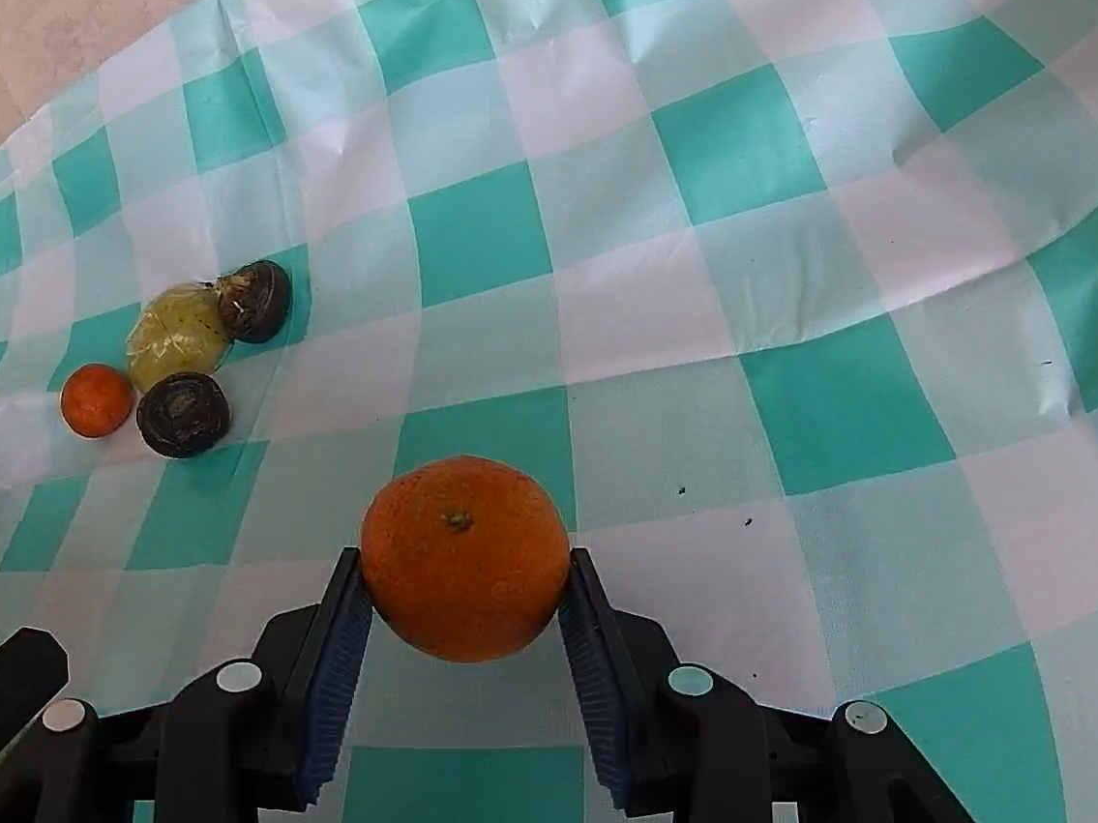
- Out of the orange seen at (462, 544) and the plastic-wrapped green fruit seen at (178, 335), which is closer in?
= orange
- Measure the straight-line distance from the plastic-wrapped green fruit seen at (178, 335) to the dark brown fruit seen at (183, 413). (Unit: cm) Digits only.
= 5.9
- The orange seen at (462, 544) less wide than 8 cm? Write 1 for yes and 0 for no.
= 1
